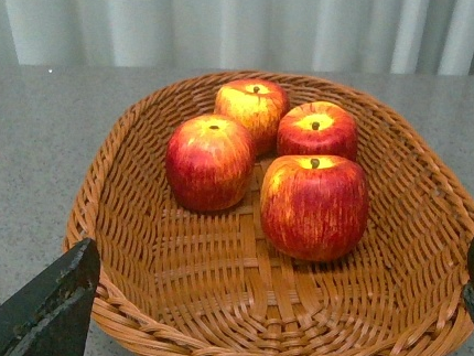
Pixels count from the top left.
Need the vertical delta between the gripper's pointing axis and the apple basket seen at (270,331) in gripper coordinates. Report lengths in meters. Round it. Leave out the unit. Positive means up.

-0.14

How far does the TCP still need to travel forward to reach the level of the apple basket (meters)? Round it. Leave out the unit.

0.09

